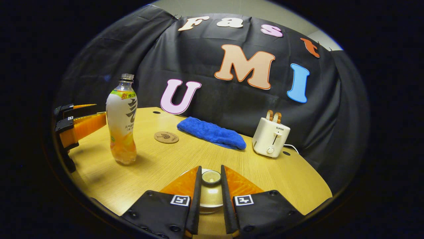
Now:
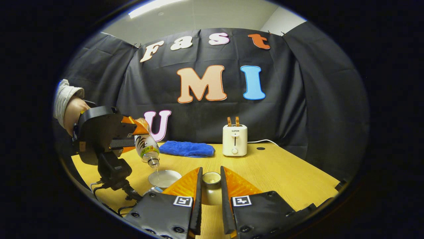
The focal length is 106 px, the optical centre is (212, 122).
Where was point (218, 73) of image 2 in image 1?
[267, 61]
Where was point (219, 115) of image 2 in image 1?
[256, 104]
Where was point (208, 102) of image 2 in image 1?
[248, 87]
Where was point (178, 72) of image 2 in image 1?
[223, 46]
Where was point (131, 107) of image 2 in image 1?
[154, 71]
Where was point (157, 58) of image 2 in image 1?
[199, 29]
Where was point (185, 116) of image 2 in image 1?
[216, 93]
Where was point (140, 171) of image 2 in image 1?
[150, 153]
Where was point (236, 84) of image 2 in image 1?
[283, 78]
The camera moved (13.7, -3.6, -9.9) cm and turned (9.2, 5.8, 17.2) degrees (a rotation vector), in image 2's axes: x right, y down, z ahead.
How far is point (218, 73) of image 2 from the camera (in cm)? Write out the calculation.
In image 1: (267, 61)
Lens distortion: too large to triangulate
Estimated depth ≈ 77.5 cm
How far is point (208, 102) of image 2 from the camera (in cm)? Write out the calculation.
In image 1: (248, 87)
Lens distortion: too large to triangulate
Estimated depth ≈ 81.3 cm
